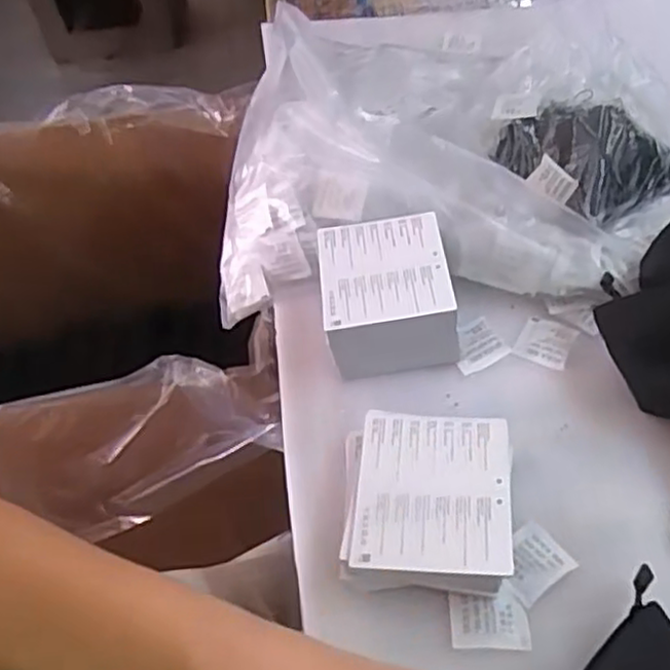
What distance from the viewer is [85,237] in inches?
47.22

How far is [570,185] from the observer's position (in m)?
0.548

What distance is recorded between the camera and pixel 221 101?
104.0cm

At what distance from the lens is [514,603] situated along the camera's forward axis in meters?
0.413

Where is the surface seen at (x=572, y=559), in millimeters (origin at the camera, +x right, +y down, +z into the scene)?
(140, 132, 424)

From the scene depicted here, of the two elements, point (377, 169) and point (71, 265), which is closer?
point (377, 169)

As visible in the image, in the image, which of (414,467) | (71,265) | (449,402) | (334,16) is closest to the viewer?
(414,467)

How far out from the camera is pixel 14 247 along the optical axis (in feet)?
3.947

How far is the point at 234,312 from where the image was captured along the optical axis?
1.985 ft

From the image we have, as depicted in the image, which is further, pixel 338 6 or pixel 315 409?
pixel 338 6

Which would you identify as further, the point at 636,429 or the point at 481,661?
the point at 636,429

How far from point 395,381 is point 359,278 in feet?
0.259

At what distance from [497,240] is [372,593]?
0.264 m

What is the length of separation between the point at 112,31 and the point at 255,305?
6.710ft

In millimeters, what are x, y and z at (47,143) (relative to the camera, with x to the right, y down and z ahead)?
(-425, -286, 1095)

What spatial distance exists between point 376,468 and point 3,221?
0.946 m

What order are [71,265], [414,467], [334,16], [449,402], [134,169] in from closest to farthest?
[414,467] < [449,402] < [334,16] < [134,169] < [71,265]

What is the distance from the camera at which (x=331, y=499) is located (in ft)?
1.565

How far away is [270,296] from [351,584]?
252 millimetres

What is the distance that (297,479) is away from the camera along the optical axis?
0.501 metres

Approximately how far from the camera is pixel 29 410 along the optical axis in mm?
771

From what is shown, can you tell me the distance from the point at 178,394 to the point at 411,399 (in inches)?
13.07

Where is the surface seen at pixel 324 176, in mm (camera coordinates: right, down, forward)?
(-8, -125, 566)
